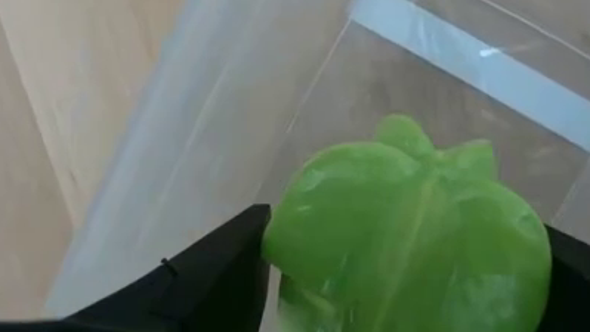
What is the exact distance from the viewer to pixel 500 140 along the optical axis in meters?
0.133

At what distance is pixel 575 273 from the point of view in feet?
0.224

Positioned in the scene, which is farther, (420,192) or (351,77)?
(351,77)

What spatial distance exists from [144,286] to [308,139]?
8.4 centimetres

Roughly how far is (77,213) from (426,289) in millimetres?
131

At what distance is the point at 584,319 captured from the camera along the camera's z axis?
0.067m

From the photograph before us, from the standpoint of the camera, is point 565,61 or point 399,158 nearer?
point 399,158

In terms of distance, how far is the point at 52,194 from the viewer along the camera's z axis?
169 millimetres

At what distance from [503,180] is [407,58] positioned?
0.045 m

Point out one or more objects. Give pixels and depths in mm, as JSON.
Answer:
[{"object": "pale green lobed toy vegetable", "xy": [408, 264], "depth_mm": 77}]

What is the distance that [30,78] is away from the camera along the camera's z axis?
0.164m

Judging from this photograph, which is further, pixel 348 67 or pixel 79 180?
pixel 79 180

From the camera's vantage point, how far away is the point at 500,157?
0.133 m

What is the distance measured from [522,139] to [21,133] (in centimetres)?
16.2

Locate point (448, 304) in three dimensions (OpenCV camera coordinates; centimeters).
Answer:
(2.6, 2.3, 7.9)

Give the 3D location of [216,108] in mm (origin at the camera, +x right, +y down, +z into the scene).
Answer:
(-24, -18, 151)

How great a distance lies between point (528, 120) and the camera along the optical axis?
130mm

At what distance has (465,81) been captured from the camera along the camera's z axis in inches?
5.22
